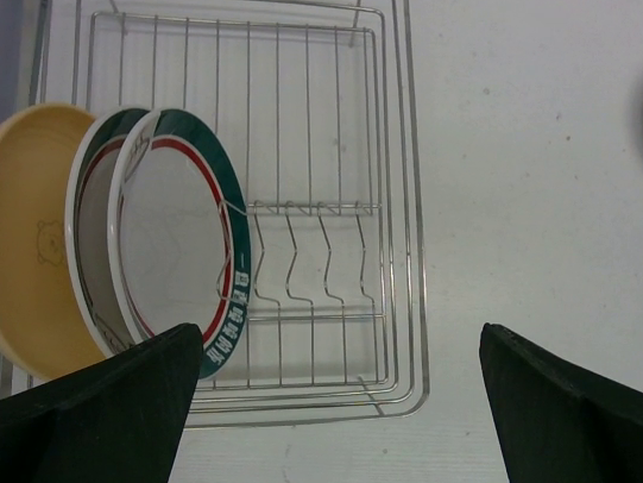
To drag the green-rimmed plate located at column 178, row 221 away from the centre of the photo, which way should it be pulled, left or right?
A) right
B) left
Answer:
B)
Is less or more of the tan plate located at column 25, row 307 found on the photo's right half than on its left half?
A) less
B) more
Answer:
A)
